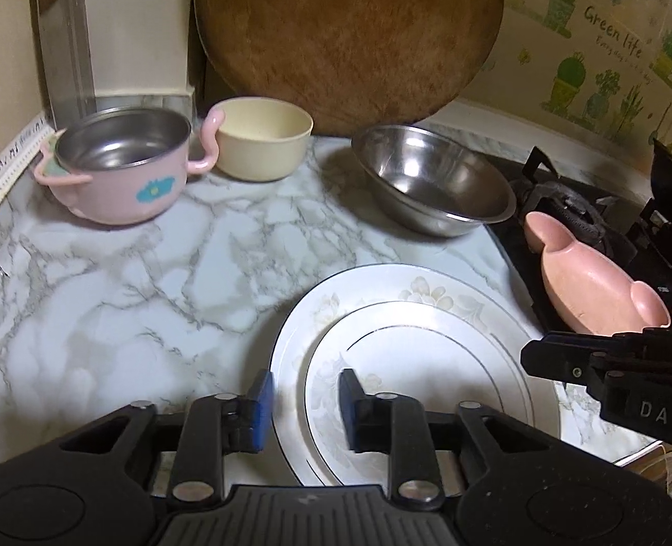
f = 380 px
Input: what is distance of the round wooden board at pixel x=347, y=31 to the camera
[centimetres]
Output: Around 38.6 cm.
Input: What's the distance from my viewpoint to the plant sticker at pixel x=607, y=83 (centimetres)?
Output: Its depth is about 58.8 cm.
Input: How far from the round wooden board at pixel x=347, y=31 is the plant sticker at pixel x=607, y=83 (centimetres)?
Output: My estimate is 61.1 cm.
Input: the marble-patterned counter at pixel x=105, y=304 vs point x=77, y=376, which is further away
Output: The marble-patterned counter at pixel x=105, y=304 is further.
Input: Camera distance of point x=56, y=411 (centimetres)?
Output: Estimated at 18.2 cm.
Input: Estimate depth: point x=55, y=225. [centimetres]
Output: About 28.6 cm.
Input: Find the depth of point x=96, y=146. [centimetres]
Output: That's 30.3 cm.
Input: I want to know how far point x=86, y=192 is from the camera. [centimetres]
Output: The camera is 25.1 cm from point x=86, y=192.
